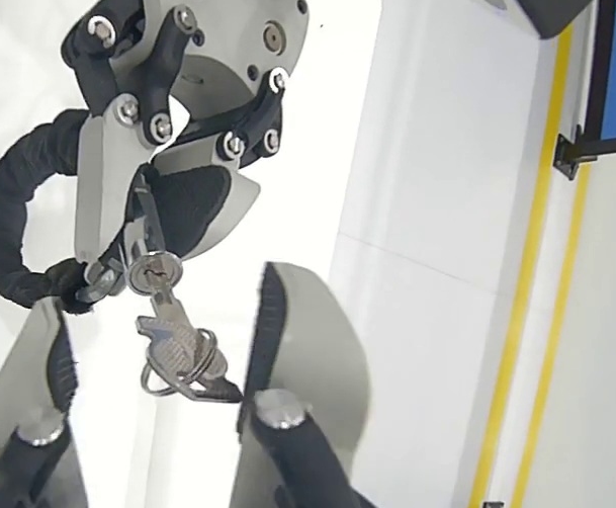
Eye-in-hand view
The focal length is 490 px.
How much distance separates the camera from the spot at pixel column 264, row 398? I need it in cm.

8.7 centimeters

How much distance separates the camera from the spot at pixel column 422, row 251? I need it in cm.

169.3 centimeters

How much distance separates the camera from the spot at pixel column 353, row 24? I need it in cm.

61.0 centimeters

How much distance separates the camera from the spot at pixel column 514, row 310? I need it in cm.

213.5 centimeters

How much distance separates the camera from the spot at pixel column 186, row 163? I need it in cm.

18.4 centimeters

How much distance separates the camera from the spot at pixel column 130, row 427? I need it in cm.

43.5 centimeters

